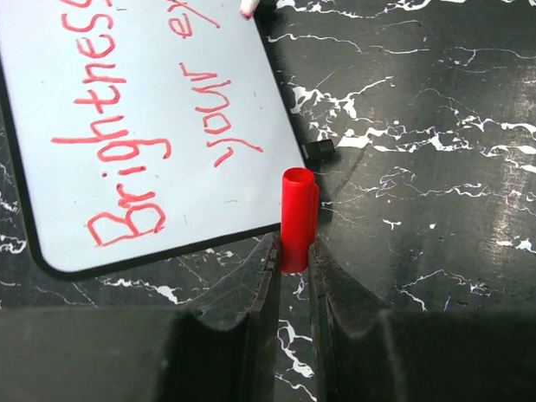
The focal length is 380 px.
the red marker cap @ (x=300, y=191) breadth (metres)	0.012
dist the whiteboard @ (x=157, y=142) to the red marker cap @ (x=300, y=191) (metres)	0.172
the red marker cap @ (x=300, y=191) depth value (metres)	0.124
